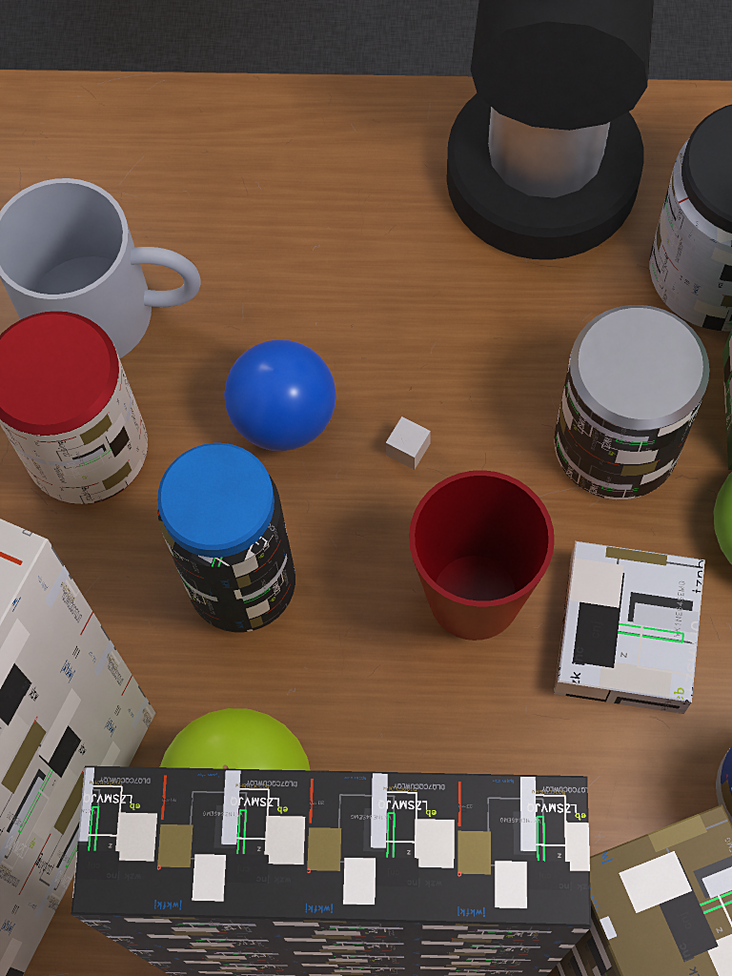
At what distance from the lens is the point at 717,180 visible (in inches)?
34.35

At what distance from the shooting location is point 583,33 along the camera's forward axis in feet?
2.628

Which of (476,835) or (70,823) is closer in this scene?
(476,835)

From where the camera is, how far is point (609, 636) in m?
0.875

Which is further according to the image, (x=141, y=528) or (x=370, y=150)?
(x=370, y=150)

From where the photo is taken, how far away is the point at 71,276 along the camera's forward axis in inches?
39.19

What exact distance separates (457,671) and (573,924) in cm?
32.9

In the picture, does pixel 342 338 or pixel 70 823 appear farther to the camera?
pixel 342 338

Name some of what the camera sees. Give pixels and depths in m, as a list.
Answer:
- can [629,400]: 0.838 m

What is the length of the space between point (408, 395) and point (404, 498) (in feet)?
0.221

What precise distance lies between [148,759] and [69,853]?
0.239 feet

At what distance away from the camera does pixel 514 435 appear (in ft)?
3.123

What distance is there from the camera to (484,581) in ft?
2.999

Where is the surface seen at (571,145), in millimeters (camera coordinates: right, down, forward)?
(119, -198, 922)

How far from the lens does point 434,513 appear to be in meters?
0.851

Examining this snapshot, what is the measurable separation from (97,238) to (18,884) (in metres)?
0.402

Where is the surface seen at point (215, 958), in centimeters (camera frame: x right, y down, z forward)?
(-6.9, 21.5, 72.7)

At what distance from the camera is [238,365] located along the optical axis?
35.97 inches
